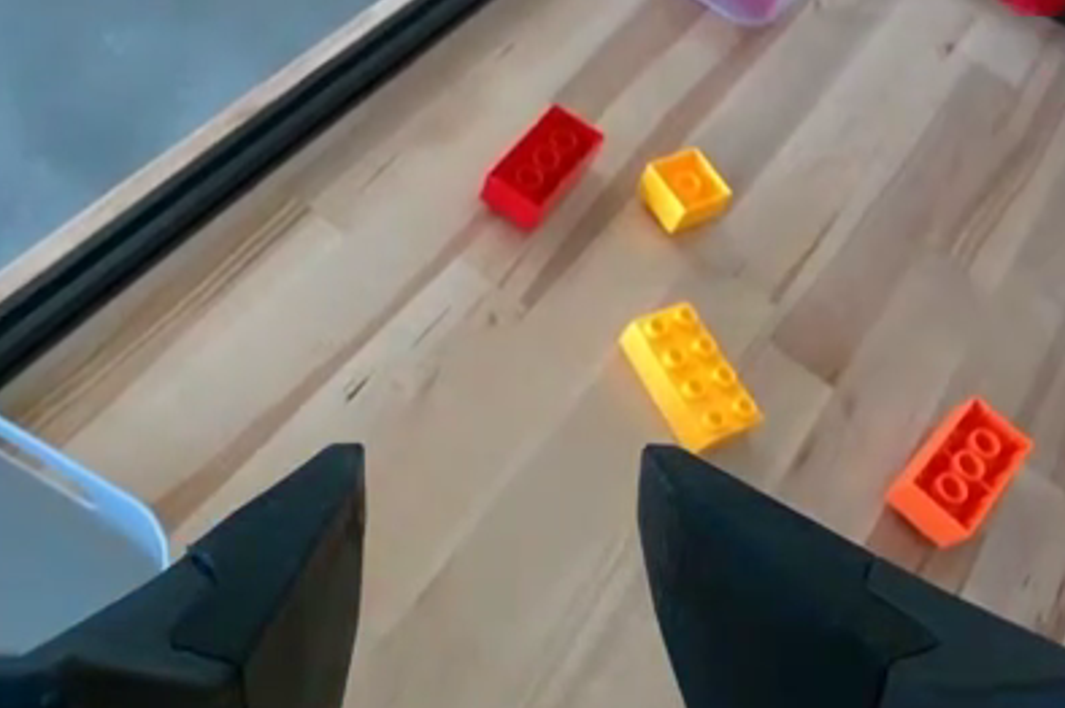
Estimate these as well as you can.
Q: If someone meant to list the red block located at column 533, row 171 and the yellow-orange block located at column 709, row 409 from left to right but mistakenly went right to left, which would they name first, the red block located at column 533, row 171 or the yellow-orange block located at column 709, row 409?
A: the yellow-orange block
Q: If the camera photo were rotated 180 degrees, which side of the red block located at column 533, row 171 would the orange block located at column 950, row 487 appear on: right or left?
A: left
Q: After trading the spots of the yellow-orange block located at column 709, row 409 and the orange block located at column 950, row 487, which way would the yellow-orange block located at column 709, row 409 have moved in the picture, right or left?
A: right
